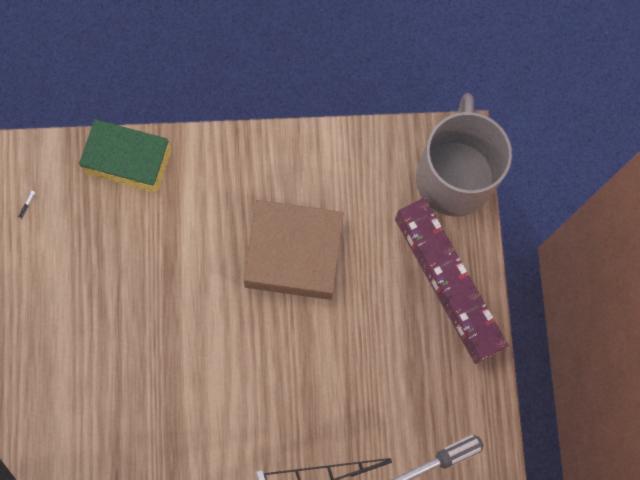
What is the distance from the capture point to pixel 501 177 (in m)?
1.03

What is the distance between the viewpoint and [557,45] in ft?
6.72

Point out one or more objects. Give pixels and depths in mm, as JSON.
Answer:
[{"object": "screwdriver", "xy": [447, 457], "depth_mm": 933}, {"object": "box", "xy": [293, 249], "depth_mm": 1063}]

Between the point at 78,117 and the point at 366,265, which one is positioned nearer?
the point at 366,265

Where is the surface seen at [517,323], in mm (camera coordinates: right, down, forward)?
(388, 164, 1903)

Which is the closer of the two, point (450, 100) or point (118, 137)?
point (118, 137)

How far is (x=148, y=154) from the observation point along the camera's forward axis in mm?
1092

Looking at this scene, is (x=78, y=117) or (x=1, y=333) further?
(x=78, y=117)

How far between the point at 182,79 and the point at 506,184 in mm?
700

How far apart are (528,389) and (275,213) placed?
3.189 feet

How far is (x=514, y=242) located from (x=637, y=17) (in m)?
0.57

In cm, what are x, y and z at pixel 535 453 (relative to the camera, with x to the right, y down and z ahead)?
(41.0, 40.6, 184.3)

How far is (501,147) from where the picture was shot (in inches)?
42.05

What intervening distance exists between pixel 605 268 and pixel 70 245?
2.820ft

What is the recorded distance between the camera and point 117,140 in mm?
1095

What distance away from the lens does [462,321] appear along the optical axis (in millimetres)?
1050

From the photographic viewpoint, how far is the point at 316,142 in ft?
3.73

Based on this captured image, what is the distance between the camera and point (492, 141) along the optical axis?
3.559 feet
